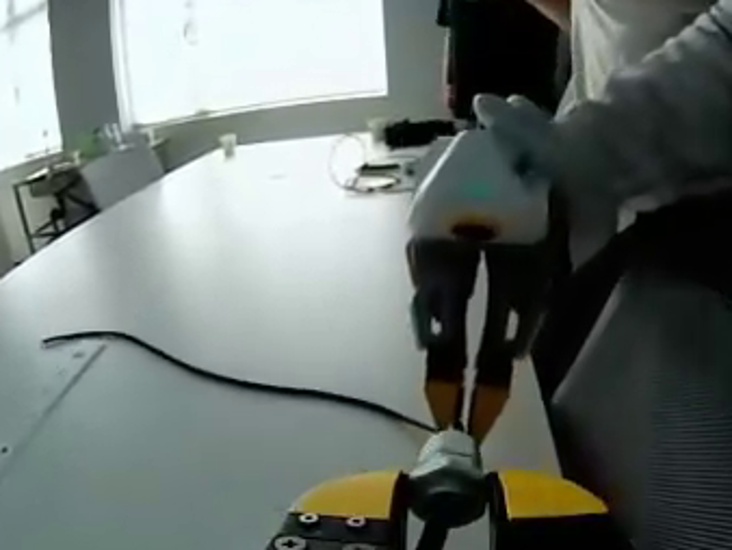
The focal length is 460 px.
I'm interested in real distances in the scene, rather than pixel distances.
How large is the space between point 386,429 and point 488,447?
9.3 cm

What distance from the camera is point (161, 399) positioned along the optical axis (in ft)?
1.537

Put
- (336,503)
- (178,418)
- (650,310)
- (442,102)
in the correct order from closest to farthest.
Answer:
(336,503) < (650,310) < (178,418) < (442,102)

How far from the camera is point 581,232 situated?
320 mm

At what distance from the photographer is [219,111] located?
2451mm

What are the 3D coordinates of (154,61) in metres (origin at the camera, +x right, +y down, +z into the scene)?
(-1.362, -1.282, 2.407)

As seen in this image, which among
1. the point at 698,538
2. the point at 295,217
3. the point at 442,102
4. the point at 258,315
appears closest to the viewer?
the point at 698,538

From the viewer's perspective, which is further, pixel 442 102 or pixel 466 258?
pixel 442 102

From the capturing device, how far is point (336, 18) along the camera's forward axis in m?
2.157

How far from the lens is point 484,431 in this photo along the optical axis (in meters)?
0.252

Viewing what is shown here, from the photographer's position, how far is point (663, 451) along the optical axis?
0.241 meters

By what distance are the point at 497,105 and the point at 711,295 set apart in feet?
0.646

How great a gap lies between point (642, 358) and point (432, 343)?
0.531 ft

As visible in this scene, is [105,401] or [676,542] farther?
[105,401]

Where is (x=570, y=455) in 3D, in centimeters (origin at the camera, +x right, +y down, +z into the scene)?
(16.7, 15.5, 33.6)

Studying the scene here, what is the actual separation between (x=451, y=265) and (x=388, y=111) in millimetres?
2181

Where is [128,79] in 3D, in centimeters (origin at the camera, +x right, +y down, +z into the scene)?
(-158.3, -122.1, 248.1)

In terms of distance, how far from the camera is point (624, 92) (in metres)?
0.294

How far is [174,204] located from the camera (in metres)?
1.255

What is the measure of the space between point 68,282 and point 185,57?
2.076 meters

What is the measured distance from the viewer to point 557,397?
38.0 centimetres

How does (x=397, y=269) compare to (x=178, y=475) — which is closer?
(x=178, y=475)

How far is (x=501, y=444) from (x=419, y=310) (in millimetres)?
168
